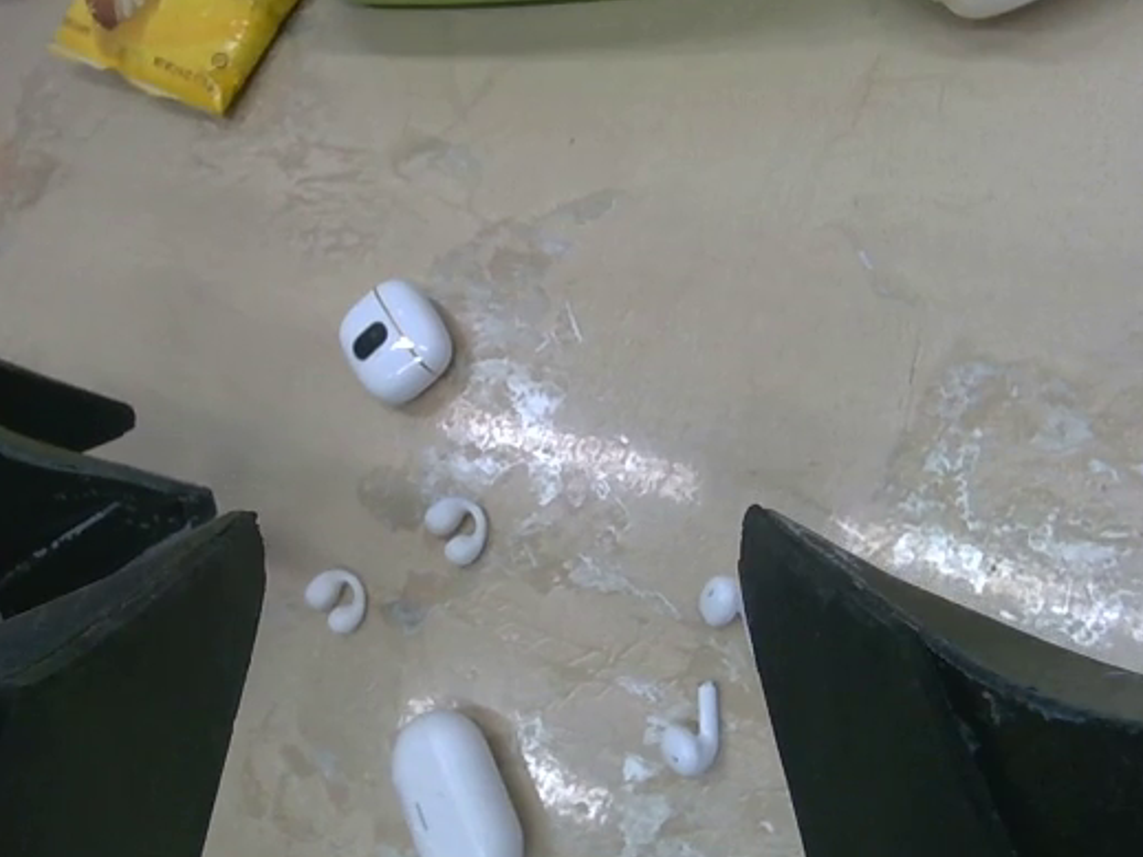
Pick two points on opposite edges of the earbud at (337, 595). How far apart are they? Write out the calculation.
True size ~ 2.6 cm
Opposite edges: (319, 576), (361, 621)
Size in the image = sqrt((361 - 319)**2 + (621 - 576)**2) = 62 px
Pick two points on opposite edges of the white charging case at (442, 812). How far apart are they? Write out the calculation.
True size ~ 3.8 cm
Opposite edges: (407, 826), (505, 787)
Size in the image = sqrt((505 - 407)**2 + (826 - 787)**2) = 105 px
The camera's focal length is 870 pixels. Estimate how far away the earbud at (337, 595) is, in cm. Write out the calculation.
Depth = focal length * true size / size in the image = 870 * 2.6 / 62 = 36.5 cm
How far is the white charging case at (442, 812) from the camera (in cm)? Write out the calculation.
Depth = focal length * true size / size in the image = 870 * 3.8 / 105 = 31.5 cm
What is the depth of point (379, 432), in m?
0.389
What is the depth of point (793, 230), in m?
0.330
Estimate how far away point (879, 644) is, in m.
0.094
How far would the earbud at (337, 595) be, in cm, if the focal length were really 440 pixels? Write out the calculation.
Depth = focal length * true size / size in the image = 440 * 2.6 / 62 = 18.5 cm
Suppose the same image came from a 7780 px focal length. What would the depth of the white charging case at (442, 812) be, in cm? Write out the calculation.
Depth = focal length * true size / size in the image = 7780 * 3.8 / 105 = 281.6 cm
